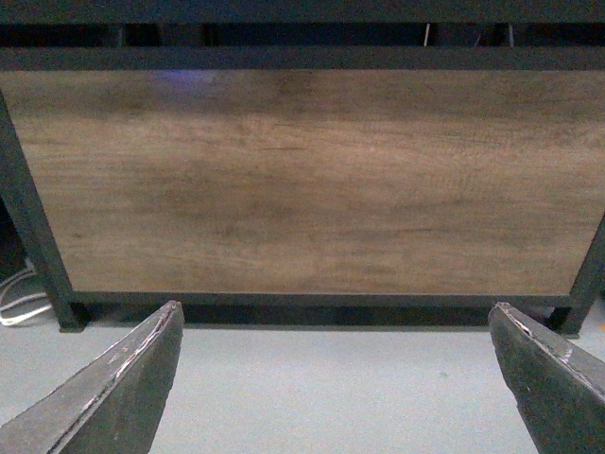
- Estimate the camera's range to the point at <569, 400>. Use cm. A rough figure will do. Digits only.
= 7
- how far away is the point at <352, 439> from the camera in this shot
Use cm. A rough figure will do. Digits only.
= 61
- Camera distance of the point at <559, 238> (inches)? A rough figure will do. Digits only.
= 25
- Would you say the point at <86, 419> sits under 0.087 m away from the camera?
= Yep.
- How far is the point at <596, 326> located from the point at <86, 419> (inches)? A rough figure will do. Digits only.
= 38
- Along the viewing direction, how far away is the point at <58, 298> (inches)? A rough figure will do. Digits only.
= 29
